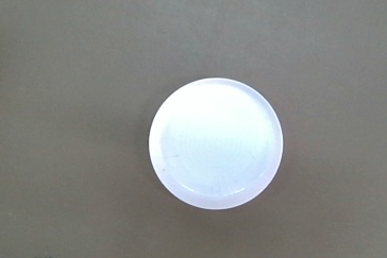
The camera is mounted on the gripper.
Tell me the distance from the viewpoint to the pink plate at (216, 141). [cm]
It's 58.7 cm away.
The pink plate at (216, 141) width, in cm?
It measures about 18.7 cm.
